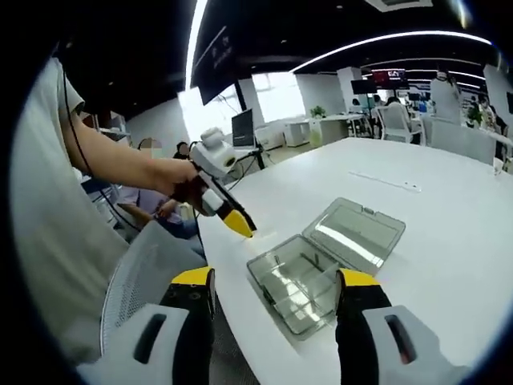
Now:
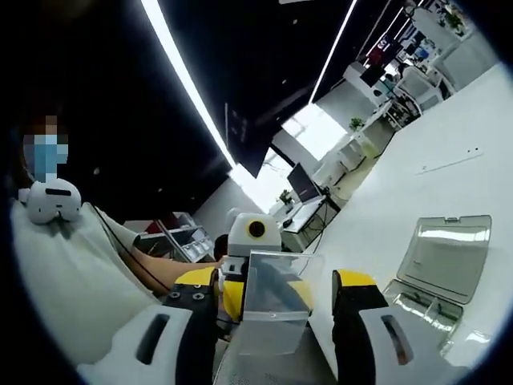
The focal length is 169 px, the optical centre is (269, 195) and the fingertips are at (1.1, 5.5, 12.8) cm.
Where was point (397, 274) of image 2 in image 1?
[303, 232]
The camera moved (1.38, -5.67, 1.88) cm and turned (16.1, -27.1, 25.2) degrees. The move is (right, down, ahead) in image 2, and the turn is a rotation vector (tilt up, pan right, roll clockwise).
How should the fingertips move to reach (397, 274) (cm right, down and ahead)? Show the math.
Match in image 1: (303, 232)
Lens distortion: too large to triangulate
Depth ≈ 20.7 cm
Right of the camera ≈ 22.5 cm
Down from the camera ≈ 13.9 cm
From the fingertips = (right, down, depth) − fingertips = (22.5, 13.9, 20.7) − (1.1, 5.5, 12.8) = (21.4, 8.4, 7.9) cm
Is that point where the fingertips would close? no
